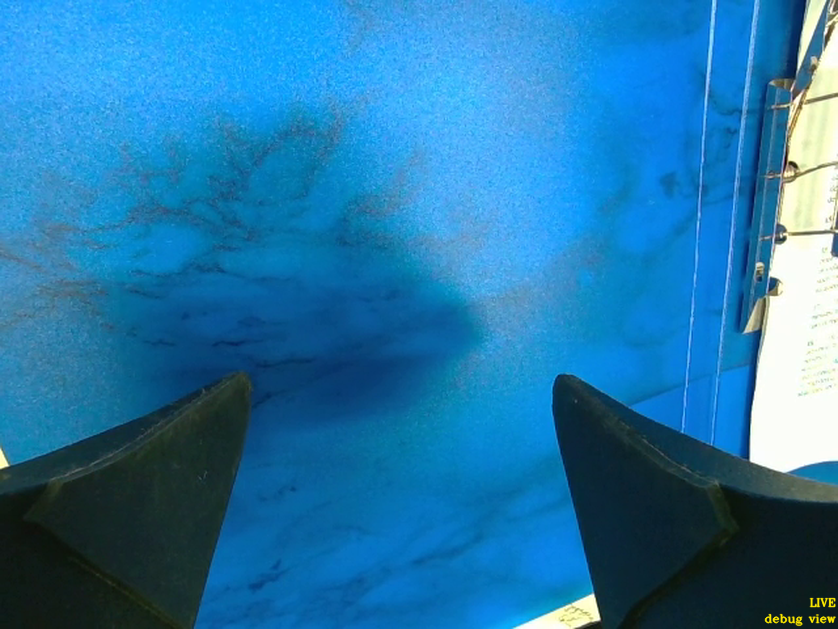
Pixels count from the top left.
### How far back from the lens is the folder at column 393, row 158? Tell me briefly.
Roughly 0.147 metres.

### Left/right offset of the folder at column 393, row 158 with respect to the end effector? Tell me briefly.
0.002 metres to the left.

